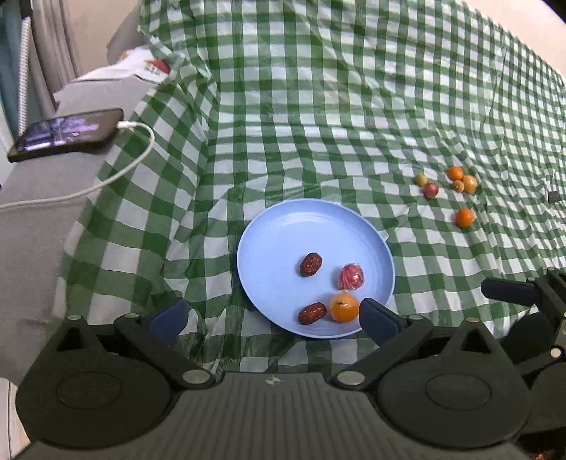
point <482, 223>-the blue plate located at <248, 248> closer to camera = the blue plate located at <248, 248>
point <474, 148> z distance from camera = 57.1 centimeters
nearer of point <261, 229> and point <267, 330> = point <267, 330>
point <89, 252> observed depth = 18.8 centimeters
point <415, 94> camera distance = 56.5 centimeters
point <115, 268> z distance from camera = 19.8 centimeters
